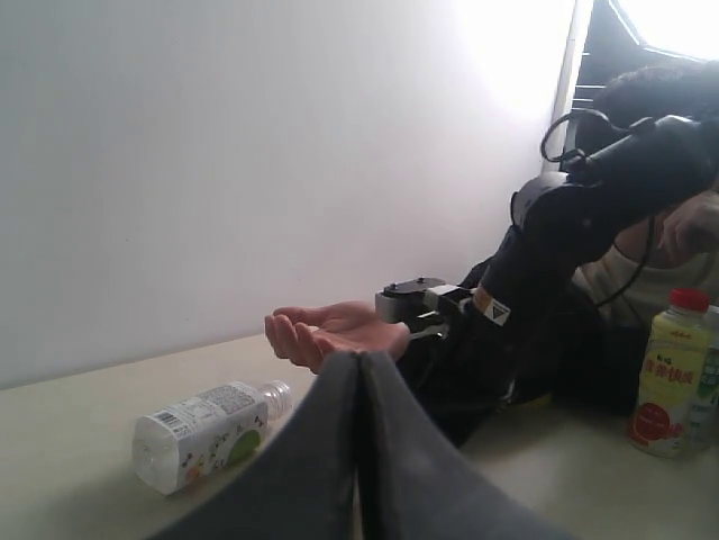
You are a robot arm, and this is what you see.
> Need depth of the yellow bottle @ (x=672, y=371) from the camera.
622 mm
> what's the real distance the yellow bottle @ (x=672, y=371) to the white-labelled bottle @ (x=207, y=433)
501 mm
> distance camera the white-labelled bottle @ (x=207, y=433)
500 mm
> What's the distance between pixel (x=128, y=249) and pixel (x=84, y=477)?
284 mm
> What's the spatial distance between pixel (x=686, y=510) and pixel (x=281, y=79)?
700 mm
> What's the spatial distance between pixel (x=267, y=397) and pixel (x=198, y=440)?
102 mm
